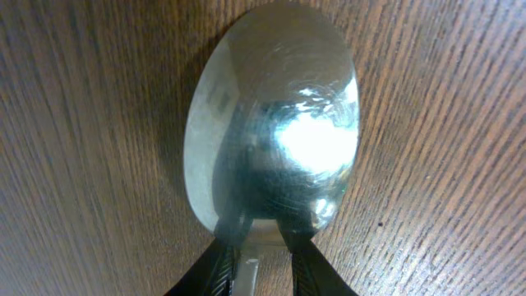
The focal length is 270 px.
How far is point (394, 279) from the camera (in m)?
0.099
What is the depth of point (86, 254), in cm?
11.5
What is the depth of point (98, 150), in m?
0.087
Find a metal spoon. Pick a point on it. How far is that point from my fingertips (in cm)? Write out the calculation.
Where the fingertips would meet: pixel (260, 245), depth: about 9.5 cm
Metal spoon: pixel (271, 136), depth: about 6.6 cm
Ahead = object depth - fingertip depth = 6.6 - 9.5 = -2.9 cm
Right of the fingertips: about 0.3 cm
Down from the fingertips: about -3.7 cm
Straight-line distance = sqrt(ahead^2 + right^2 + down^2) = sqrt((-2.9)^2 + 0.3^2 + (-3.7)^2) = 4.7 cm
